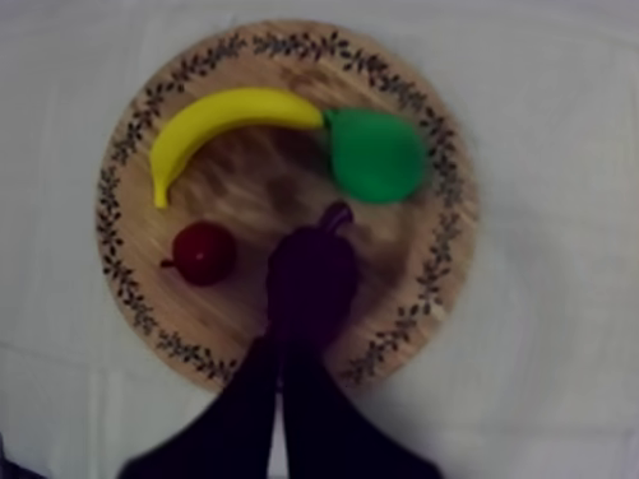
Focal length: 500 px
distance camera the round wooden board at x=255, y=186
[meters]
0.384 m
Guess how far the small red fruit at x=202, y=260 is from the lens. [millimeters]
347 mm
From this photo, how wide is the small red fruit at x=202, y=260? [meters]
0.049 m
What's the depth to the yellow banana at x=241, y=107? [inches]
13.8 in
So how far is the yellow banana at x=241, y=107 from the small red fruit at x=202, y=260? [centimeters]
11.4 cm
